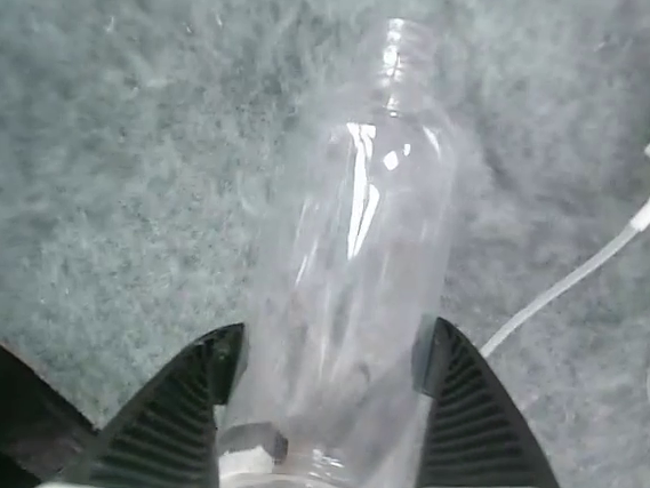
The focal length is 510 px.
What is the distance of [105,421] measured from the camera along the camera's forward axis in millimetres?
194

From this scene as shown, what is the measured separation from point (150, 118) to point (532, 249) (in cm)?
12.0

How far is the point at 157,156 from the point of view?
15.0 centimetres

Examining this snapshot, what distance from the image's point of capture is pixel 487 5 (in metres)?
0.132

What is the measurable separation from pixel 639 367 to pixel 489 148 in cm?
10.2

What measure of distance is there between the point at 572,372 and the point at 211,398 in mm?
135

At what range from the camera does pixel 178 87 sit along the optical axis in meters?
0.142

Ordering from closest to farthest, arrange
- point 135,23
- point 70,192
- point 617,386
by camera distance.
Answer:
point 135,23
point 70,192
point 617,386

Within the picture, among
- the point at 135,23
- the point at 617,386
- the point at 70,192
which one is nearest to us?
the point at 135,23

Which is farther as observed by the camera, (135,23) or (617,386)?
(617,386)

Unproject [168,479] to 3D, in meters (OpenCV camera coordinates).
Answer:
(-0.025, 0.037, 0.082)

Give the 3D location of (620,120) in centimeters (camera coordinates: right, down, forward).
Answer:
(8.3, -3.5, 14.3)

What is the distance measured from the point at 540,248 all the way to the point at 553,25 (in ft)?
0.210

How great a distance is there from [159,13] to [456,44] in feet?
0.252

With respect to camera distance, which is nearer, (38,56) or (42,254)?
(38,56)

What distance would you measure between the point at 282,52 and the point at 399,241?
59mm

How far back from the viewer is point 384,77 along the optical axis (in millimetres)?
139

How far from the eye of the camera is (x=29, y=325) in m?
0.179

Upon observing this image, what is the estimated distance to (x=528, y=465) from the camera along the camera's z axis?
0.084 m

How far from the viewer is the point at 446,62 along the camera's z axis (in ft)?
0.450

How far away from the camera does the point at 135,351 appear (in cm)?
18.2

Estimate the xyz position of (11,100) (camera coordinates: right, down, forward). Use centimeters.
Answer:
(-8.6, -3.9, 14.5)

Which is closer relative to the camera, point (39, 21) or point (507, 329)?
point (39, 21)
